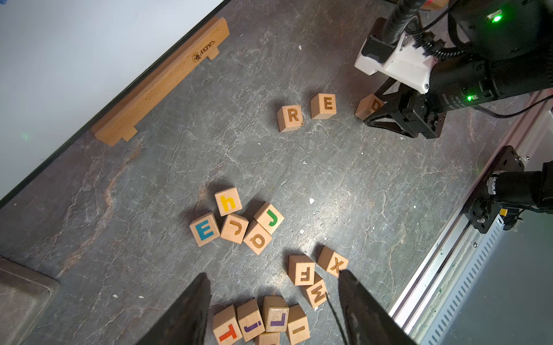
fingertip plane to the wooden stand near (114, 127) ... 138 mm
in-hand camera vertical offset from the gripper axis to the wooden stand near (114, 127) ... 35 mm up
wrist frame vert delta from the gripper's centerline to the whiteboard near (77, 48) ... 101 mm up
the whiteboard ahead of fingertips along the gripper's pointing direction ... 129 mm
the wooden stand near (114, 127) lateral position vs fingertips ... 167 mm left
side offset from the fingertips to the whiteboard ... 167 mm left
